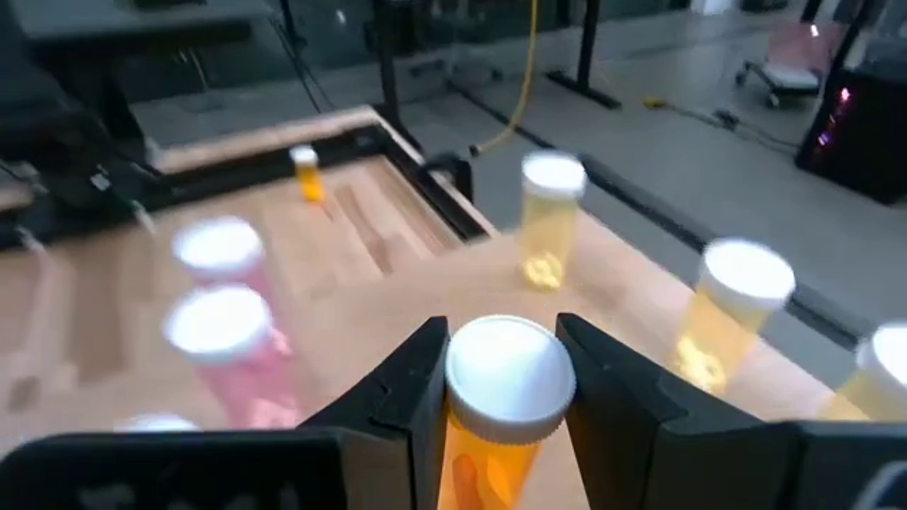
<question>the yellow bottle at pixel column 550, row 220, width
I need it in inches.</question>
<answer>About 1.0 in.</answer>
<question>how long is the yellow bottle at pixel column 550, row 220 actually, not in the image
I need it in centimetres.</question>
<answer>About 6.9 cm.</answer>
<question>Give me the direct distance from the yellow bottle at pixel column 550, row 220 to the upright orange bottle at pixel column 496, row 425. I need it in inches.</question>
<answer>About 5.4 in.</answer>
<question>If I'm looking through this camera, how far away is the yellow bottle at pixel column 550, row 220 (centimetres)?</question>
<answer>About 20.7 cm.</answer>
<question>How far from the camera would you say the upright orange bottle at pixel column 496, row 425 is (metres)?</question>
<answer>About 0.084 m.</answer>
